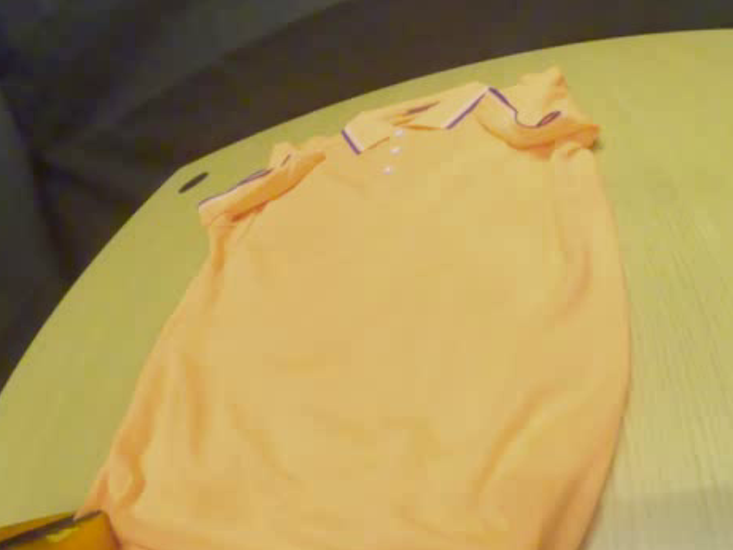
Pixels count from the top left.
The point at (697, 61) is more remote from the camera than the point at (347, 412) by 21.6 centimetres.
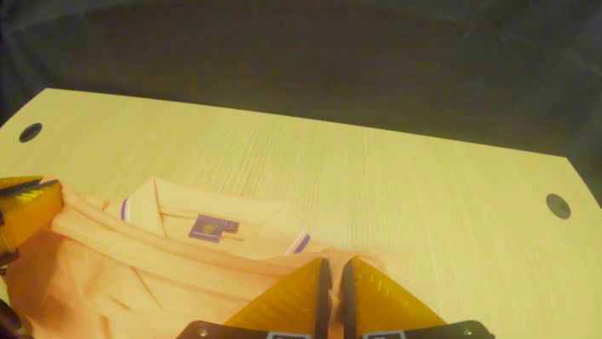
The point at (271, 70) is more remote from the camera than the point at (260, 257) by 11.8 centimetres.
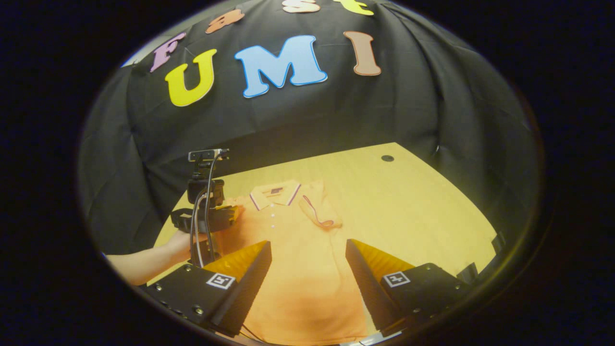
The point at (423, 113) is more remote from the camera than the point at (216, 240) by 27.0 centimetres.
